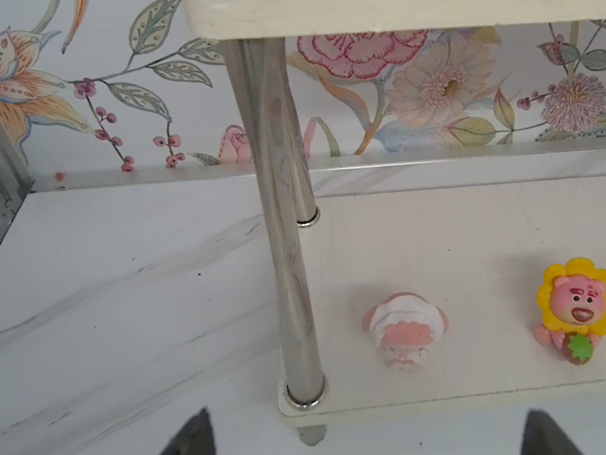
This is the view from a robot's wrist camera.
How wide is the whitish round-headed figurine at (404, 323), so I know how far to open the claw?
The estimated width of the whitish round-headed figurine at (404, 323) is 5.0 centimeters.
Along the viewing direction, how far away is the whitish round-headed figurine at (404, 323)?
The whitish round-headed figurine at (404, 323) is at a depth of 33.4 centimeters.
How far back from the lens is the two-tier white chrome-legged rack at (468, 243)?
In camera coordinates, the two-tier white chrome-legged rack at (468, 243) has a depth of 45.4 centimeters.
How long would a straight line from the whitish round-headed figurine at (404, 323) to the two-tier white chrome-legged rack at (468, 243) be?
The two-tier white chrome-legged rack at (468, 243) lies at a distance from the whitish round-headed figurine at (404, 323) of about 14.1 centimeters.
